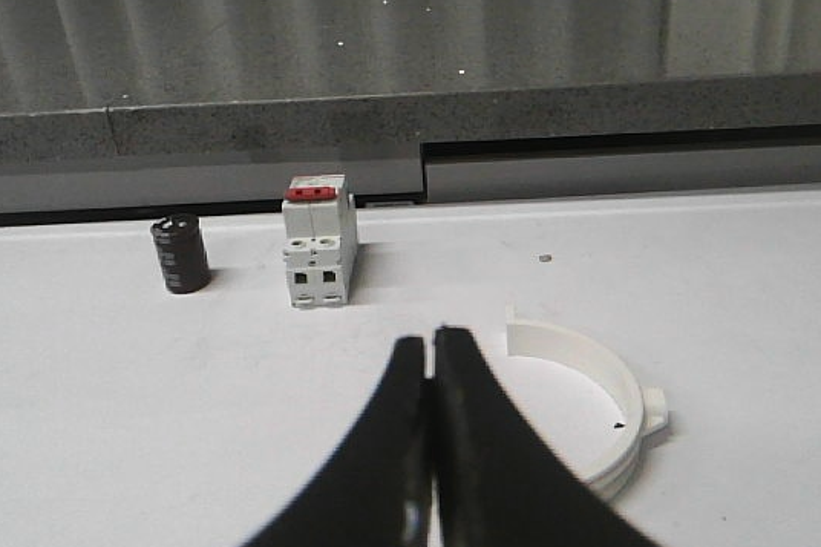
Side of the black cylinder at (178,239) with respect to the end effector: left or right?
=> left
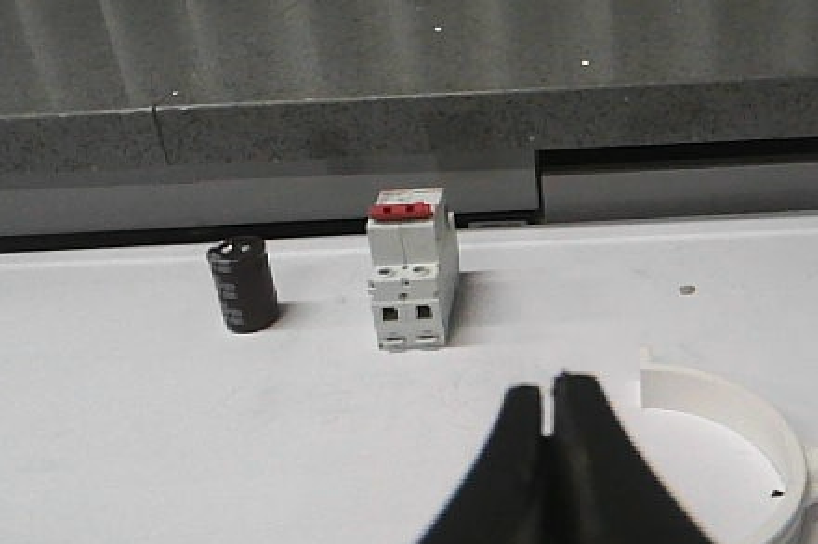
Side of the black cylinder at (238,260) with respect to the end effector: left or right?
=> left
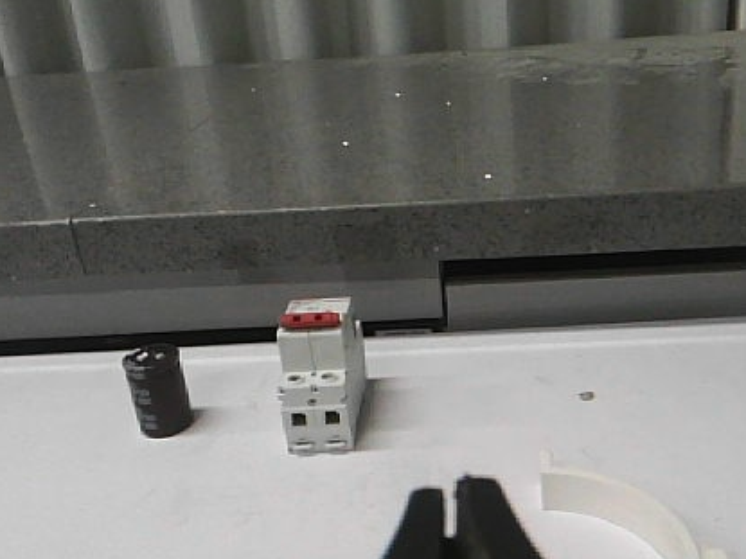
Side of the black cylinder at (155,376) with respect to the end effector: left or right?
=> left
